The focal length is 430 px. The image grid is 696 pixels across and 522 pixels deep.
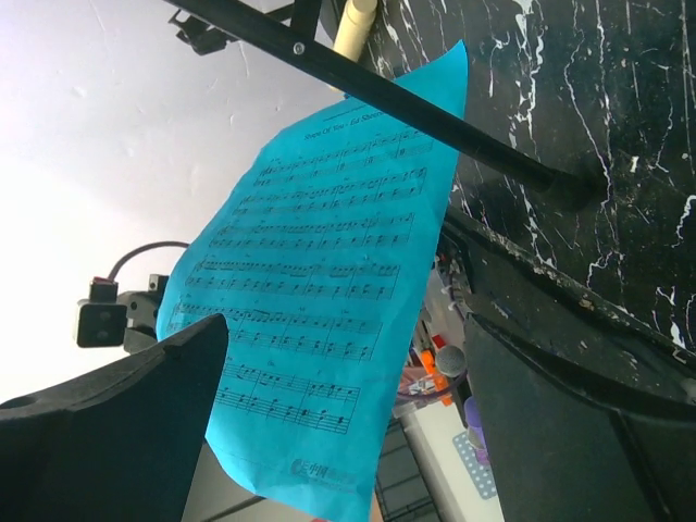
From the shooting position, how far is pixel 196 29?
543 millimetres

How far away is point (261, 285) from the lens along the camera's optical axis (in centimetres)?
25.5

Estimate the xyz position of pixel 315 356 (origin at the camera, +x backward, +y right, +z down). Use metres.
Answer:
(-0.209, -0.016, 0.045)

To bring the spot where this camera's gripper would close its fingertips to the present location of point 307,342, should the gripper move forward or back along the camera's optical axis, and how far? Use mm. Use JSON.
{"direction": "forward", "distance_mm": 68}

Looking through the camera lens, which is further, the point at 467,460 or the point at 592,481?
the point at 467,460

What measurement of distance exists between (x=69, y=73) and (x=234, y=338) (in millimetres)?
679

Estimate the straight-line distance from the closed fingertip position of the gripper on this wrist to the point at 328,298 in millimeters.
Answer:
74

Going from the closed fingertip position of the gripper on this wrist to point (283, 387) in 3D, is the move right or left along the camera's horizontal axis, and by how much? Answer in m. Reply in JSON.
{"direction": "left", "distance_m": 0.031}

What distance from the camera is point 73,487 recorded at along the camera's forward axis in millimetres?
67

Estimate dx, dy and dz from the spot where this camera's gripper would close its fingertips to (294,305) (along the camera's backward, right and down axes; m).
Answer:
(-0.085, -0.028, 0.002)

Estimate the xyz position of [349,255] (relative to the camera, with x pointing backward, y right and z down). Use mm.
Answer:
(-230, 1, -6)

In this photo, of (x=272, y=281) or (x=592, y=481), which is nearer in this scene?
(x=592, y=481)

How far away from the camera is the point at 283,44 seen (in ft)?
0.564

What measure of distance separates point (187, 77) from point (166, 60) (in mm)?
40

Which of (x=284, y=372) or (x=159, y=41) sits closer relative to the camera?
(x=284, y=372)

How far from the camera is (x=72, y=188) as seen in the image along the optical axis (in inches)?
29.41

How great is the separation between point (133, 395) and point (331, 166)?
210 mm

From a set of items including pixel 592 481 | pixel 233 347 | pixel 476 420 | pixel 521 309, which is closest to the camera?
pixel 592 481

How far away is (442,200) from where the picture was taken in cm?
20.9

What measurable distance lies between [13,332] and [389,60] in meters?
0.871

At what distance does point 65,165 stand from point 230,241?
61.9 cm

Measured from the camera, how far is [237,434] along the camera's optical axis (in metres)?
0.212

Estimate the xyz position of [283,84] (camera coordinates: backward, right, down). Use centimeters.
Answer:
(-74.4, -11.4, -31.7)

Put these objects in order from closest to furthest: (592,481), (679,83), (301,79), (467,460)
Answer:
(592,481), (679,83), (301,79), (467,460)

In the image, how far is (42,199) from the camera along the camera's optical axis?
74.5 centimetres

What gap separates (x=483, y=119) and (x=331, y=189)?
127 millimetres

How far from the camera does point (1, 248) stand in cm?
76.4
